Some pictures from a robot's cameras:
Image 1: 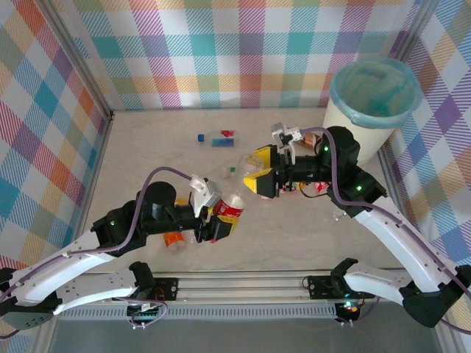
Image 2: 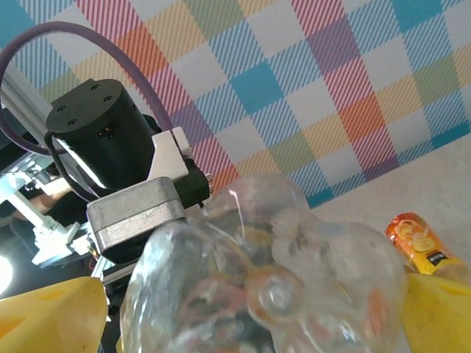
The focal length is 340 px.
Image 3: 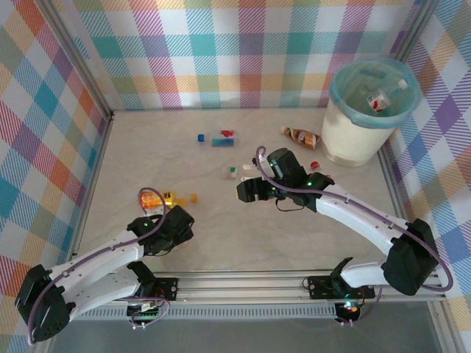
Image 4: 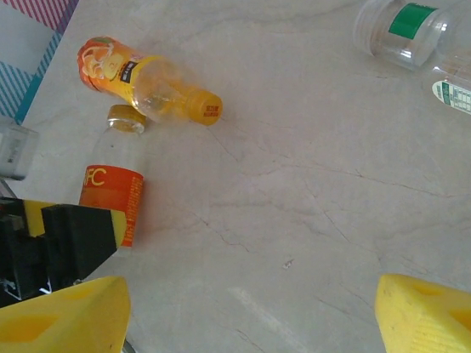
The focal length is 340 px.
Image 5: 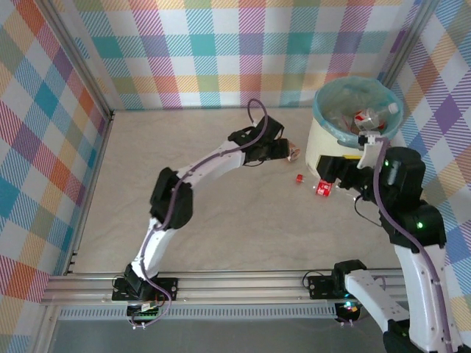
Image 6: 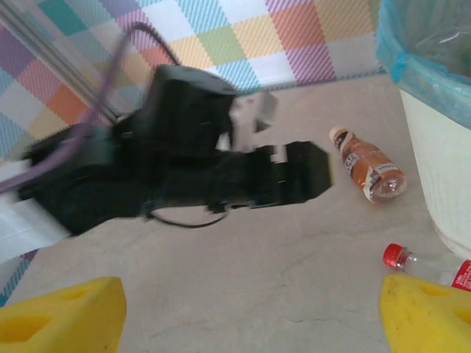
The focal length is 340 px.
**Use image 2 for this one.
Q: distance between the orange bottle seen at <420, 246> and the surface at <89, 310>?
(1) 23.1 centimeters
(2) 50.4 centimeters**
(2) 50.4 centimeters

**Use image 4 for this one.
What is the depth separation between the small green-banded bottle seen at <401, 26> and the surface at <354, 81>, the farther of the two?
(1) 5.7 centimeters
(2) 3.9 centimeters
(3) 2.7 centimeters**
(1) 5.7 centimeters

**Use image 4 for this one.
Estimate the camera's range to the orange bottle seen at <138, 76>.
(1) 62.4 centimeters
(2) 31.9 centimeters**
(2) 31.9 centimeters

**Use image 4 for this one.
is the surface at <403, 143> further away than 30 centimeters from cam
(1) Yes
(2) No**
(2) No

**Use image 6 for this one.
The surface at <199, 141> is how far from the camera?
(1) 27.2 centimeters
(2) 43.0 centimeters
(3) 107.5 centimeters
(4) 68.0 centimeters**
(1) 27.2 centimeters

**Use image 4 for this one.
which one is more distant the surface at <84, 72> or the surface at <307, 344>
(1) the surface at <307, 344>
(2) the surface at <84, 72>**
(2) the surface at <84, 72>

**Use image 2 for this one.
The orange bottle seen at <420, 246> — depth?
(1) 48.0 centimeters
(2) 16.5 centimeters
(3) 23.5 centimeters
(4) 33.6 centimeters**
(1) 48.0 centimeters

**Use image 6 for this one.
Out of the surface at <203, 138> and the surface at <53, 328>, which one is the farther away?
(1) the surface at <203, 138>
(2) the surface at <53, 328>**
(1) the surface at <203, 138>

